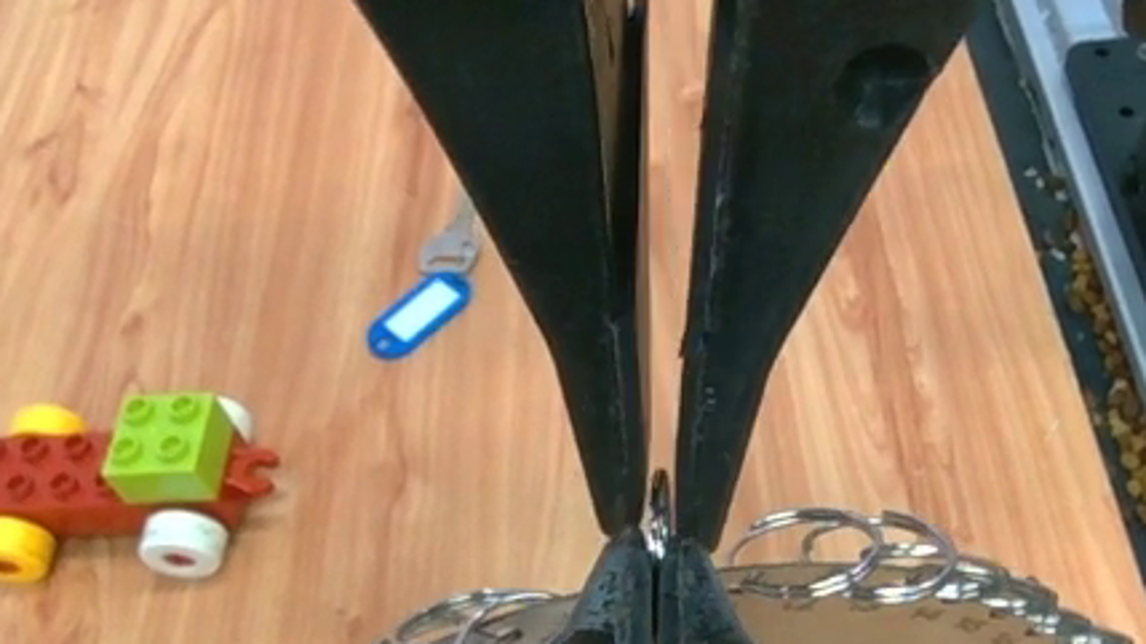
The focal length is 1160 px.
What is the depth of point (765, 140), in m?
0.10
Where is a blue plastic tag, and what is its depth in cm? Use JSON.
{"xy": [434, 303], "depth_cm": 46.5}
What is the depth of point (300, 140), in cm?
53.5
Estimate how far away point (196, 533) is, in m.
0.39
